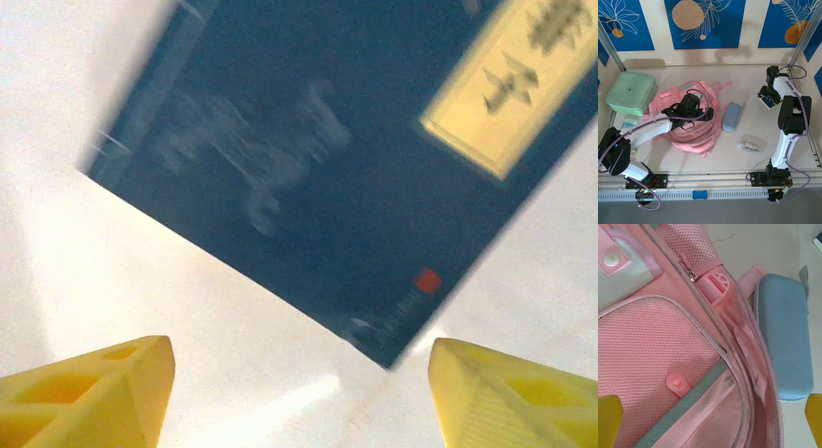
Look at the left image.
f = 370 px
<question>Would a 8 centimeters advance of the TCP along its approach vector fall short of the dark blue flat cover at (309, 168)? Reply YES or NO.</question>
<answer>NO</answer>
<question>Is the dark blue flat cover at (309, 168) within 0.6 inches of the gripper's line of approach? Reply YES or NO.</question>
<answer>NO</answer>
